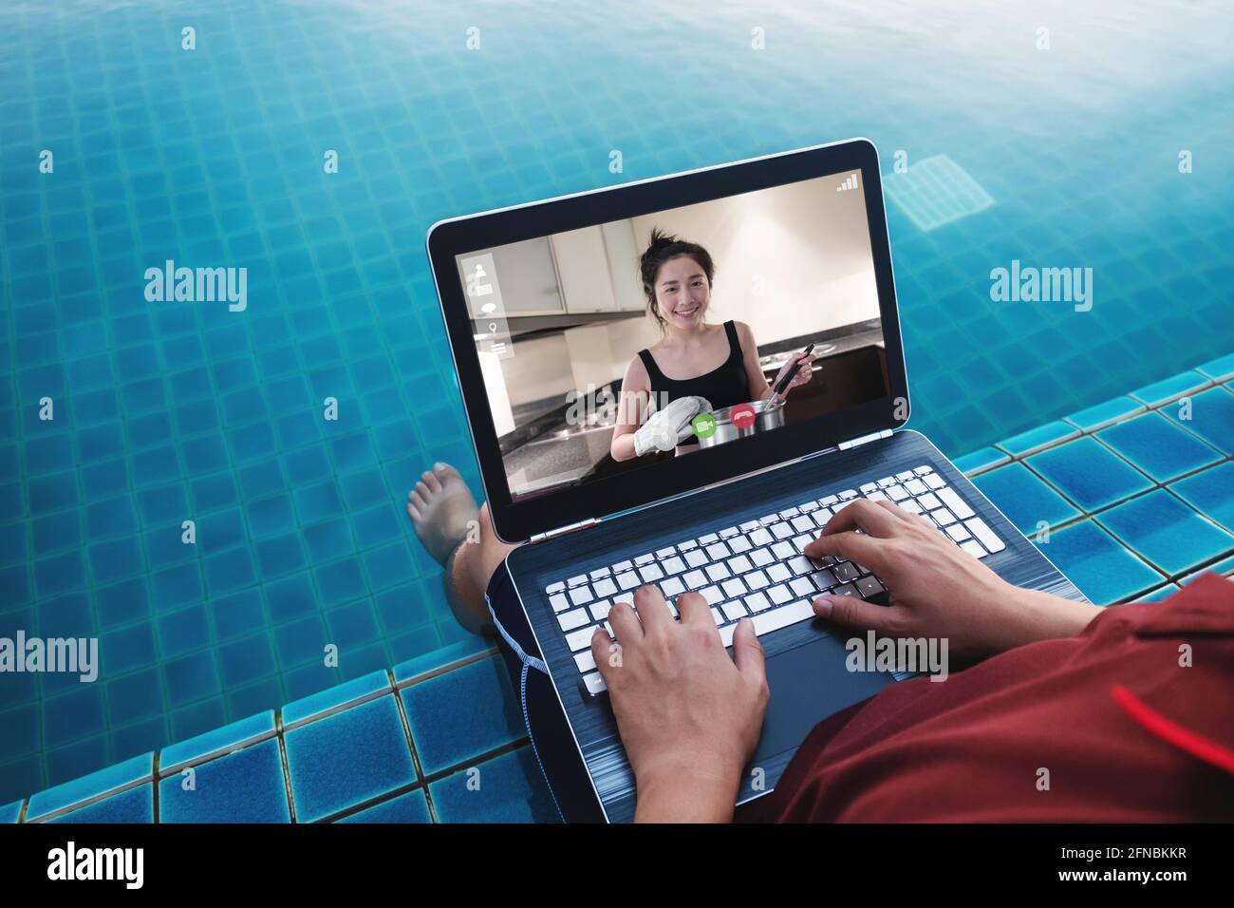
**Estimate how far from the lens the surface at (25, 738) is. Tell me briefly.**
About 129.5 centimeters.

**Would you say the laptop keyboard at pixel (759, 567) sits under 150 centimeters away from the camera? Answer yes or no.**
Yes.

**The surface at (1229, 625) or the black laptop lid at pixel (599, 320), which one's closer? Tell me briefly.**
The surface at (1229, 625) is in front.

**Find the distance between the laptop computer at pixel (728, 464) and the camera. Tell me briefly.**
The depth is 89.7 centimeters.

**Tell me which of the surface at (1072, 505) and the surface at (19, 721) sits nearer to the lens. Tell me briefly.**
The surface at (1072, 505) is in front.

